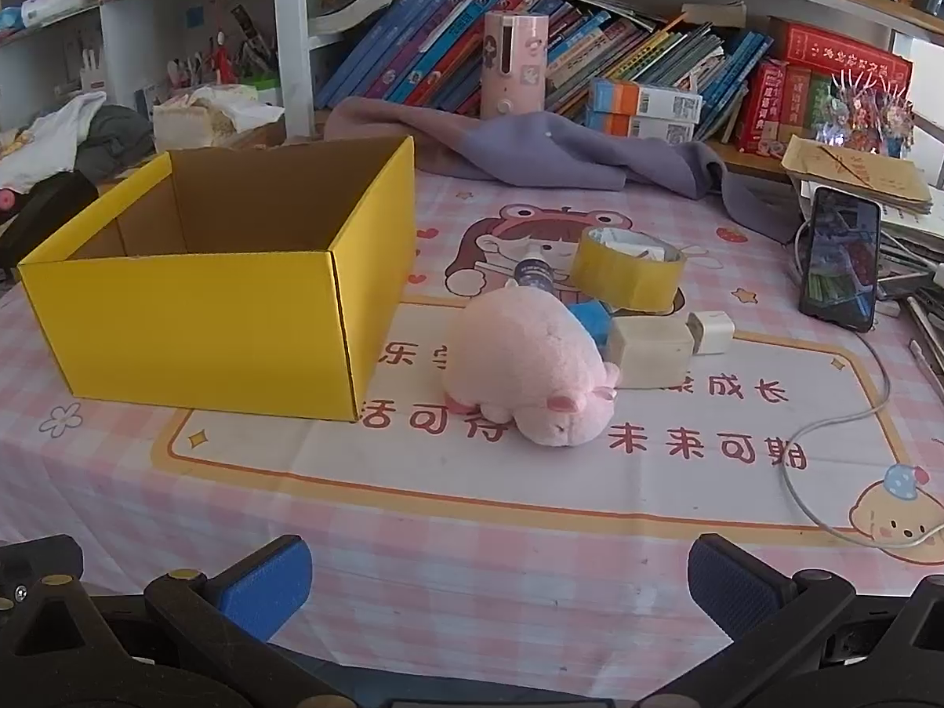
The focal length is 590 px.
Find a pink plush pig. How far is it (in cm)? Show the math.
Position in the image: (523, 361)
Edges: (452, 333), (615, 395)
Span in the image = √((615 − 452)² + (395 − 333)²) = 174 px
Actual span ≈ 10.2 cm
Depth = focal length × actual span / span in the image = 590 × 10.2 / 174 = 34.6 cm
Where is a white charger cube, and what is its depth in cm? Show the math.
Position in the image: (654, 350)
Edges: (649, 316), (649, 388)
Span in the image = 388 − 316 = 72 px
Actual span ≈ 4.8 cm
Depth = focal length × actual span / span in the image = 590 × 4.8 / 72 = 39.3 cm
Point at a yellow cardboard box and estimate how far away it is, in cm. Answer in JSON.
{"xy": [226, 280], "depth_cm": 28.8}
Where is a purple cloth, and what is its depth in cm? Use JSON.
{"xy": [540, 149], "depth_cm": 63.1}
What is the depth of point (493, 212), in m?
0.602
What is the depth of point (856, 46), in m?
0.607
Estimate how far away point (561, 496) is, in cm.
32.1
